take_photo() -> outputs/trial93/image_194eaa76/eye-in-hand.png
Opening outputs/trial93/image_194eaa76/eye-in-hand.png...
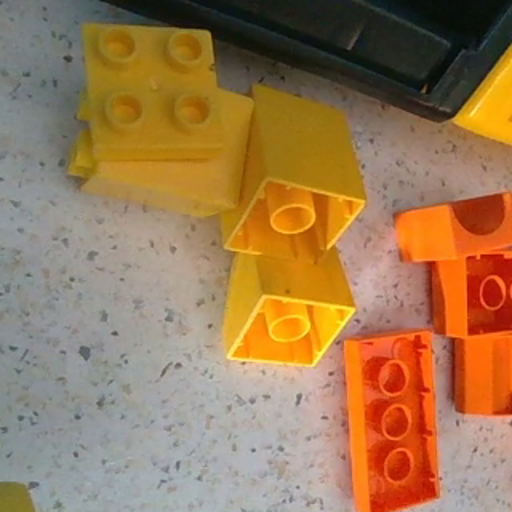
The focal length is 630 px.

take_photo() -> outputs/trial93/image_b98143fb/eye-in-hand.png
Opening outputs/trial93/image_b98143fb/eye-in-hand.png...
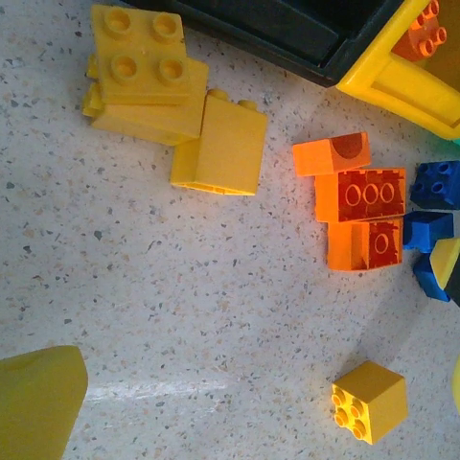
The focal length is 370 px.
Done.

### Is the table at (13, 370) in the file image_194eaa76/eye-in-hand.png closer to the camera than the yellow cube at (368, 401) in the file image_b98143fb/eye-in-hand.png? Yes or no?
yes

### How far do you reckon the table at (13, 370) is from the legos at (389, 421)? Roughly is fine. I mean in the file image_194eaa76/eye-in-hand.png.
125 millimeters

